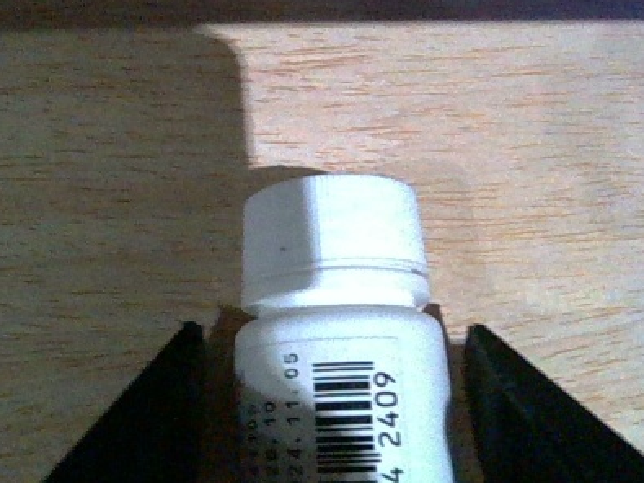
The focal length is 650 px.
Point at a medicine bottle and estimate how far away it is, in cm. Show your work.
Position in the image: (343, 384)
Opposite edges: (238, 388), (449, 379)
Size in pixels = √((449 - 238)² + (388 - 379)²) = 211 px
Real size ≈ 2.9 cm
Depth = focal length · real size / size in pixels = 650 · 2.9 / 211 = 8.9 cm
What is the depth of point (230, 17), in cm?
12.5
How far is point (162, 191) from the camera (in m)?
0.112
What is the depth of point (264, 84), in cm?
12.2
